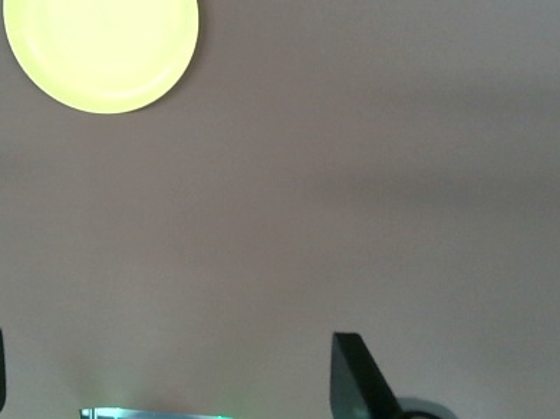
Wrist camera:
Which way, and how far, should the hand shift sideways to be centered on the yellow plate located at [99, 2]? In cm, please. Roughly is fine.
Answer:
About 9 centimetres to the left, I think.
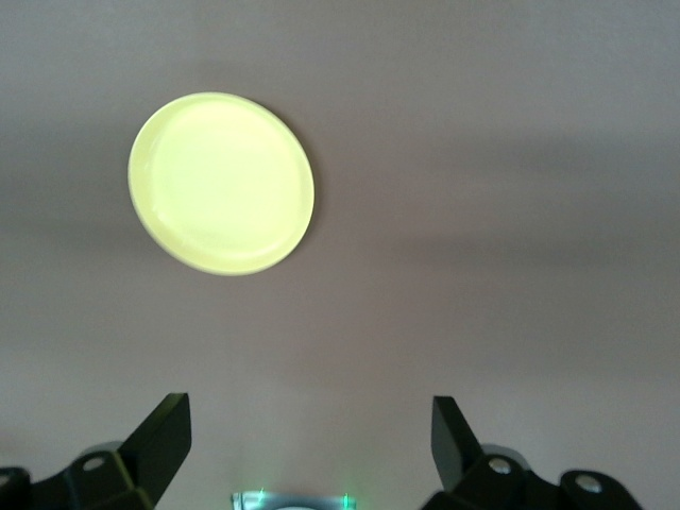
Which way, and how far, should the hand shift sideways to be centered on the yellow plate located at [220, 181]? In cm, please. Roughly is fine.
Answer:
About 11 centimetres to the left, I think.
